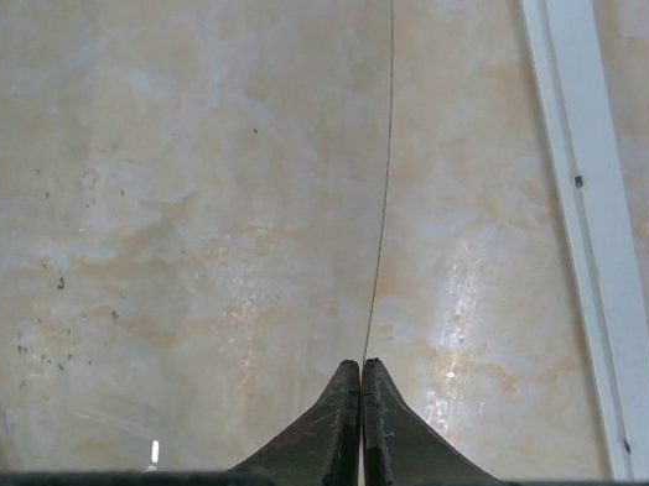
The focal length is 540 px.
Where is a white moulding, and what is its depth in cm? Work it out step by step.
Pixel: (611, 244)
Opposite edges: (569, 244), (632, 233)
Size in the image = sqrt((632 - 569)^2 + (244 - 233)^2) = 64 px
Actual size ≈ 2.5 cm
Distance = focal length * actual size / size in the image = 540 * 2.5 / 64 = 21.1 cm
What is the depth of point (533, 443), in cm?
26.2
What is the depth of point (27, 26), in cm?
23.4
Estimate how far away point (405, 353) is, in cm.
25.6
